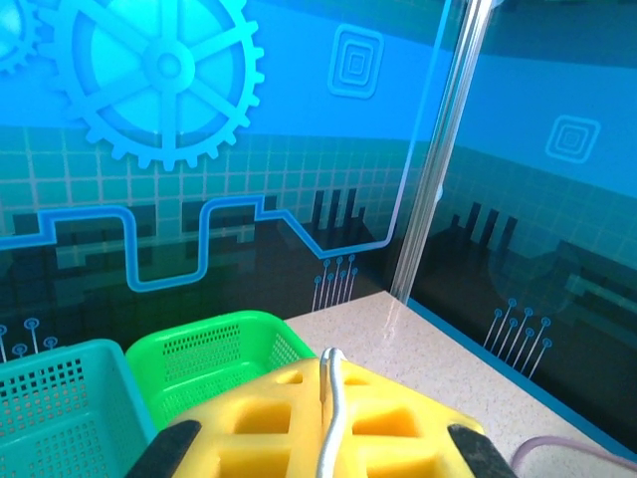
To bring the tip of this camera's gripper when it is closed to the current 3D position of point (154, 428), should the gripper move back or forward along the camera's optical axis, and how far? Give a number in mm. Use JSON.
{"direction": "forward", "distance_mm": 349}

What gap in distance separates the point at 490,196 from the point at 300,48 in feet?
1.634

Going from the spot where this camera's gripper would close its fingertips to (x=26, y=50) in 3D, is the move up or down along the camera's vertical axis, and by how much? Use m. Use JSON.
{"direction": "up", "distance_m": 0.245}

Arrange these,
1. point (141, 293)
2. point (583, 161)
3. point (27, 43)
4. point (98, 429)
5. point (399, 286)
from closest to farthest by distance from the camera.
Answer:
point (27, 43) → point (98, 429) → point (141, 293) → point (583, 161) → point (399, 286)

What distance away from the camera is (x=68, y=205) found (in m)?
0.517

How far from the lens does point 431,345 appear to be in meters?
0.854

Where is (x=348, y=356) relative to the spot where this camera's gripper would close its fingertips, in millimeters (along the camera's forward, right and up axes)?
(684, 60, -201)

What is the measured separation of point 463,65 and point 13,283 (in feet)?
2.913

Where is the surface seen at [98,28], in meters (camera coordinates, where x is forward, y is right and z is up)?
(0.459, -0.264, 0.252)

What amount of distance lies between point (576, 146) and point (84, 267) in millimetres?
839

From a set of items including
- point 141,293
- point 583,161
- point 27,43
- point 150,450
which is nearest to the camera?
point 150,450

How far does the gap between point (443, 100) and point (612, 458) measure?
74.2 cm

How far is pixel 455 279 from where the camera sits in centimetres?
92.7

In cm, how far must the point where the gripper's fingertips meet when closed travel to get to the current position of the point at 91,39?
53.2

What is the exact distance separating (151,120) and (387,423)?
0.561 metres

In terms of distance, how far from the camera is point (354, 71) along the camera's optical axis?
2.295ft

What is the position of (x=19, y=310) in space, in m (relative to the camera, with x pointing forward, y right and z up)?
(0.533, -0.416, -0.100)

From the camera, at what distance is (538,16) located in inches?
27.77

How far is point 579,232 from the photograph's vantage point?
0.699 meters

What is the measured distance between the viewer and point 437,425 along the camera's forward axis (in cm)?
6.2

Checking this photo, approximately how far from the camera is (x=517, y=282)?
2.642 feet

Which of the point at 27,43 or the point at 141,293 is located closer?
the point at 27,43

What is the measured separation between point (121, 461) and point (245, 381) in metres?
0.218

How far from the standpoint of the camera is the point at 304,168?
723mm

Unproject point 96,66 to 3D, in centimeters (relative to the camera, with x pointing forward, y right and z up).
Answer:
(47.3, -27.5, 21.3)

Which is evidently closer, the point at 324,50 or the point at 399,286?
the point at 324,50

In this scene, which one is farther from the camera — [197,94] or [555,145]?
[555,145]
